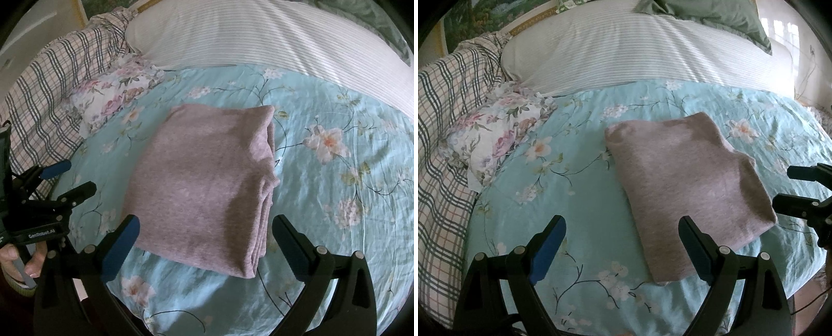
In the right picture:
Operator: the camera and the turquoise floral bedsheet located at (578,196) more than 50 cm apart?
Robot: No.
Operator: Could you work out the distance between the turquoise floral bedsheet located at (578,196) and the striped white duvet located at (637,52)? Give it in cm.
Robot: 49.1
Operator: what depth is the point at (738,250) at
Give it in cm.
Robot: 16.9
